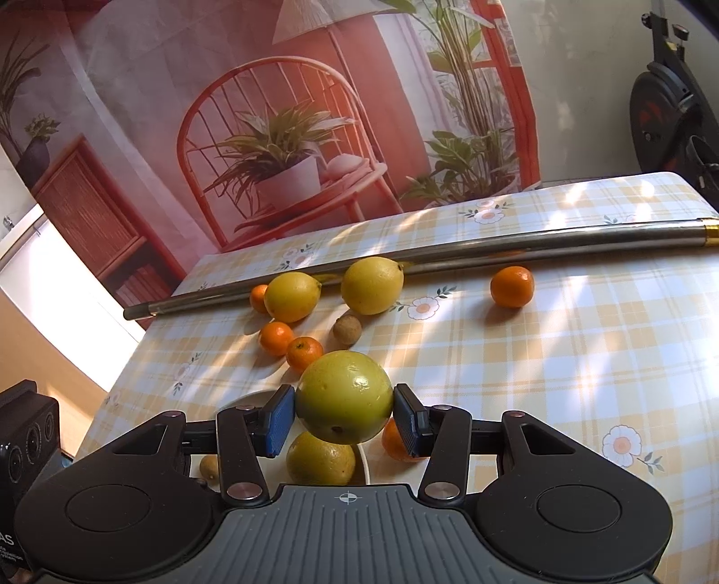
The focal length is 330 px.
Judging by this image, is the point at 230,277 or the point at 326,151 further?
the point at 326,151

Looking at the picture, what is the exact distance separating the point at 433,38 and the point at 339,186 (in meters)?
0.436

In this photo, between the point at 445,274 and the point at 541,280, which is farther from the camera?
the point at 445,274

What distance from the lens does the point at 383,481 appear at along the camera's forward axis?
0.702 feet

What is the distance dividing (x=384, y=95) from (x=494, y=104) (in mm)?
308

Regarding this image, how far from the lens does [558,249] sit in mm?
266

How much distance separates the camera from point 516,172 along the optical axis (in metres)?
0.803

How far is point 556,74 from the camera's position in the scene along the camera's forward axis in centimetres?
80.5

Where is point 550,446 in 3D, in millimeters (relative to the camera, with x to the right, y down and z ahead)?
(52, 33, 68)

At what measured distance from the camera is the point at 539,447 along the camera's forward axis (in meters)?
0.070

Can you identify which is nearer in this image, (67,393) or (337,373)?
(337,373)

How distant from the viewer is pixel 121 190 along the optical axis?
1.841ft

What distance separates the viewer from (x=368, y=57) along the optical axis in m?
0.556

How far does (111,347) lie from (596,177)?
6.968 feet

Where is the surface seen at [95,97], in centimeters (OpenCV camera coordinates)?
(-50.5, -43.9, 42.4)

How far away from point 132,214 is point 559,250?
76.1 cm

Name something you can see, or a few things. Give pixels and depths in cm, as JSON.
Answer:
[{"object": "rod", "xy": [494, 249], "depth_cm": 29.5}, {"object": "lemons", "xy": [292, 297], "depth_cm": 34.9}, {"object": "green fruit", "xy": [344, 395], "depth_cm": 12.1}, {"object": "lone tangerine", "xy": [512, 286], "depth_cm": 25.1}, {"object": "yellow-green fruit", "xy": [320, 458], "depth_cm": 19.9}]

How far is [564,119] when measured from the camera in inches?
36.47
